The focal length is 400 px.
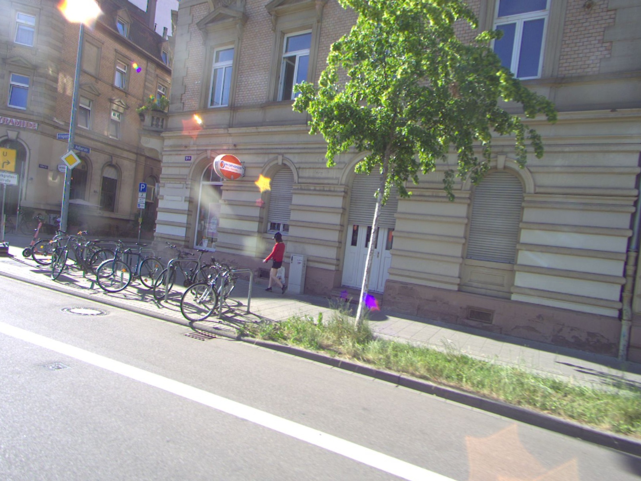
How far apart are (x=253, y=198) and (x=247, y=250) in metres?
1.56

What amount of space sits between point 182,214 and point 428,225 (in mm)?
8447

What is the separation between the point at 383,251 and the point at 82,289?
23.7 feet

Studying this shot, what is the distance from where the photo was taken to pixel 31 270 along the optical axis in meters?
9.42

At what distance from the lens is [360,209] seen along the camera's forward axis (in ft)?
35.6

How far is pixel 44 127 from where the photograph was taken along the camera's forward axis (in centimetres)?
2254

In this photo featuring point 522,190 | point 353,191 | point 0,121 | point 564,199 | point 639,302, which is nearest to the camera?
point 639,302

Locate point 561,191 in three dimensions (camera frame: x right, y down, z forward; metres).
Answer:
(4.89, -0.95, 8.34)

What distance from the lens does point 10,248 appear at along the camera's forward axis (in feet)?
43.9

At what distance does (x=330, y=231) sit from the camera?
10.8 m

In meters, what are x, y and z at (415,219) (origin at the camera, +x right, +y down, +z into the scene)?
(2.30, -0.48, 9.76)

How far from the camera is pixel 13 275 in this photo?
8716 mm

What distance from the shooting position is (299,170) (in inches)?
448

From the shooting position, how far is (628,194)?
7.83 m

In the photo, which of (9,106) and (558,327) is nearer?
(558,327)

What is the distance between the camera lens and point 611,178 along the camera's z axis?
804 centimetres

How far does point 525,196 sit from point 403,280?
3.18 metres

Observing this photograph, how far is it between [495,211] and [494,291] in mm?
1751

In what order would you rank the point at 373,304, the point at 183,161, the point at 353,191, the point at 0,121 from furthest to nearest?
the point at 0,121 > the point at 183,161 > the point at 353,191 > the point at 373,304

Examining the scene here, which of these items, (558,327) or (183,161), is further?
(183,161)

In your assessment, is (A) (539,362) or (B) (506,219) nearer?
(A) (539,362)

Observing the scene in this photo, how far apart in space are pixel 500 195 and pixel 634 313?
10.9 feet

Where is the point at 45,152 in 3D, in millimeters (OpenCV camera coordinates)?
(-16318, -5026, 22702)
